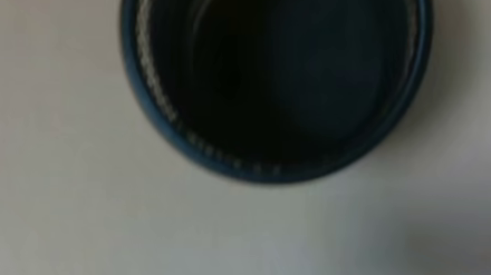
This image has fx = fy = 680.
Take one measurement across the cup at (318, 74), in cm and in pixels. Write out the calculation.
Actual span ≈ 8.9 cm
Opposite edges: (126, 74), (424, 74)
Span in the image = 424 − 126 = 298 px
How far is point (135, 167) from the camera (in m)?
0.297
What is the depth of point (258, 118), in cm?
28.8
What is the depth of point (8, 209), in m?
0.303
